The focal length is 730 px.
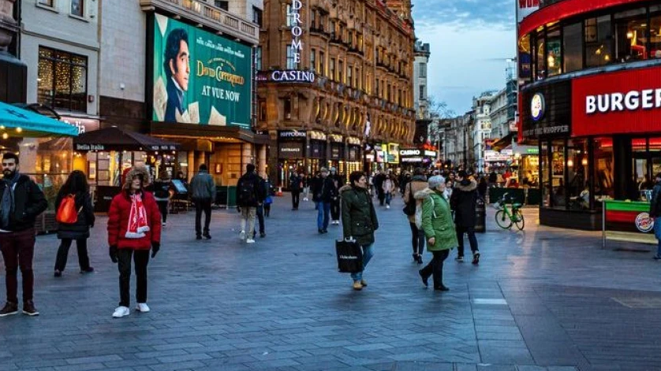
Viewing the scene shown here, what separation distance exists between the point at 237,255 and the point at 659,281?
7938 mm

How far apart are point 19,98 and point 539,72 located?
58.9ft

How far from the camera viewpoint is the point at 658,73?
65.8ft

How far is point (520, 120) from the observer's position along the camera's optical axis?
26.0 metres

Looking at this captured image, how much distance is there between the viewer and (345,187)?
10.8 meters

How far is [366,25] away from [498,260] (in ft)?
189

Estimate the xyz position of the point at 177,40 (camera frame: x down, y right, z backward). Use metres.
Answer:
(-6.91, -7.26, -34.68)

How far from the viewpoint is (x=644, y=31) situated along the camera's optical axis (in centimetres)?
2060

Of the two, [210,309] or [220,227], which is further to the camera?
[220,227]

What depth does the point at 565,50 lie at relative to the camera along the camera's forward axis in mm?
22963

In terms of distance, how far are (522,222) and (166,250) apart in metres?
11.1

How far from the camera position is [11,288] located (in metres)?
8.52

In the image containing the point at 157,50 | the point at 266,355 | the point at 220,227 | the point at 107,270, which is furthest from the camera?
the point at 157,50

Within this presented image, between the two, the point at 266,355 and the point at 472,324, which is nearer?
the point at 266,355

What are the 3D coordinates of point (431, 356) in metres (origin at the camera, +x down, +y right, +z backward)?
(1.56, 0.92, -6.66)

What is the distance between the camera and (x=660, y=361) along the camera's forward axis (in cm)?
647

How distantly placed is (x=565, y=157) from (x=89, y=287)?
17.0m

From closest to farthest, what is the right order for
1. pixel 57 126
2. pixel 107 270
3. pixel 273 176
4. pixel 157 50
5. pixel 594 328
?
pixel 594 328
pixel 107 270
pixel 57 126
pixel 157 50
pixel 273 176

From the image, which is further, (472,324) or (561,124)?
(561,124)

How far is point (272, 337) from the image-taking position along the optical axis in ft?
24.4

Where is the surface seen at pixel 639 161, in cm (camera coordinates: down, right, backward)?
(-72, 906, -2105)

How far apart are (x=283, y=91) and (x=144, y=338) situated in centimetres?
4707

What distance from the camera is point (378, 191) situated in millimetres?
37372
